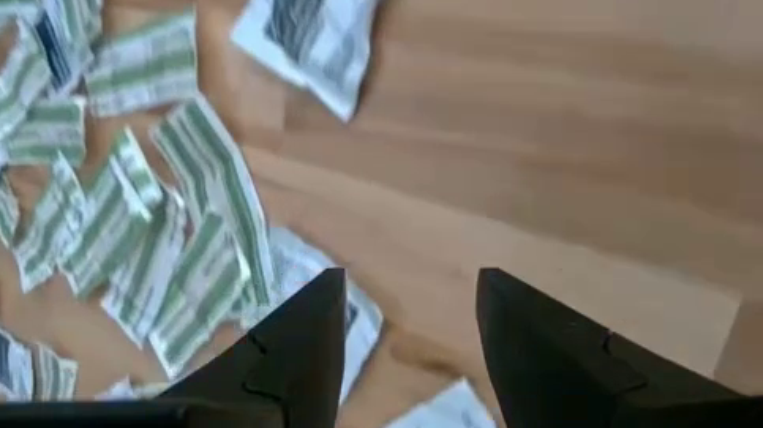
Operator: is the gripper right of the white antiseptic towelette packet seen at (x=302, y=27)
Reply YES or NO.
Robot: YES.
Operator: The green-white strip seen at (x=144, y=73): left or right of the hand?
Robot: Left.
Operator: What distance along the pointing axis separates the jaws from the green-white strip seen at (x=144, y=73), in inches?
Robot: 4.9 in.
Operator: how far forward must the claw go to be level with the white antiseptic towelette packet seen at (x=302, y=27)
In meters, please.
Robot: 0.082 m.
